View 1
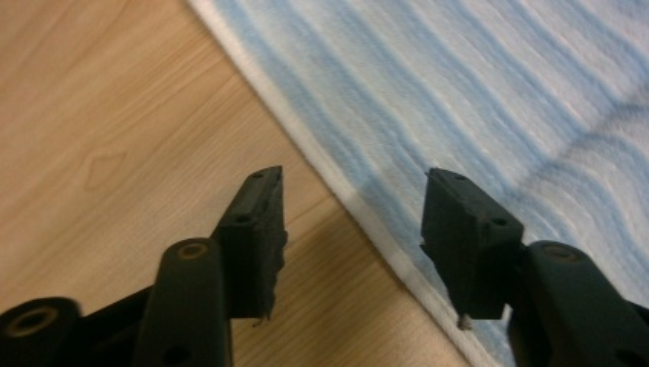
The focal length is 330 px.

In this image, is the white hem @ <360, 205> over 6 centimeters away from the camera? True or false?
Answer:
True.
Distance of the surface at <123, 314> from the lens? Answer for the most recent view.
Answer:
About 6.3 centimeters from the camera.
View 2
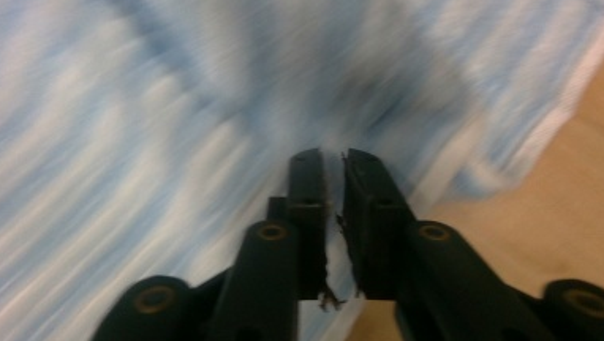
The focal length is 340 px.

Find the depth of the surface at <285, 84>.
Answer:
About 11.5 centimeters.
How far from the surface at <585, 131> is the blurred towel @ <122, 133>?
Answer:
My estimate is 16.9 centimeters.
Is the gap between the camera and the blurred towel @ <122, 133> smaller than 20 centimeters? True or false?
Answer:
True.
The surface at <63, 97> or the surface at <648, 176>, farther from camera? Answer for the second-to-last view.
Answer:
The surface at <63, 97> is further away.
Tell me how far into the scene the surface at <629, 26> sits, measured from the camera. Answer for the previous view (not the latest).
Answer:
Roughly 13.8 centimeters from the viewpoint.
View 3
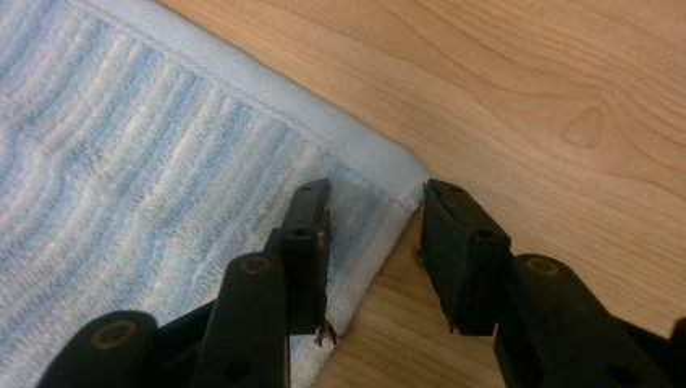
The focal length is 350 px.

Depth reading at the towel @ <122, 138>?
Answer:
11.5 centimeters.
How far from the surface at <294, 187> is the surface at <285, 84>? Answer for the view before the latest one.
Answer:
About 4.4 centimeters.
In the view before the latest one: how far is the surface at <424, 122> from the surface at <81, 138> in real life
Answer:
My estimate is 10.8 centimeters.
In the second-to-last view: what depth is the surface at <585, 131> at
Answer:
It's about 13.4 centimeters away.
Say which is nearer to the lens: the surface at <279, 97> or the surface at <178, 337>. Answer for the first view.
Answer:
Looks like the surface at <178, 337>.
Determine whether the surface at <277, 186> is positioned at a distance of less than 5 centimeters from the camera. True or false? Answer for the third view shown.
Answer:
False.
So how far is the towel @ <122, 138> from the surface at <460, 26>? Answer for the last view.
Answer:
My estimate is 11.7 centimeters.
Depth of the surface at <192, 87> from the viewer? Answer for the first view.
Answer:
It's 14.5 centimeters away.
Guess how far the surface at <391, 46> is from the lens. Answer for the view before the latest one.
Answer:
Roughly 11.6 centimeters.
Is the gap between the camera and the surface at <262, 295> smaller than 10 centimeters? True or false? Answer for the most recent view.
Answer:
True.
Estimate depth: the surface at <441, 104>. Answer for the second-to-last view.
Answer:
Close to 11.3 centimeters.
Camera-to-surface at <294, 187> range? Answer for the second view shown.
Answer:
Depth: 8.5 centimeters.
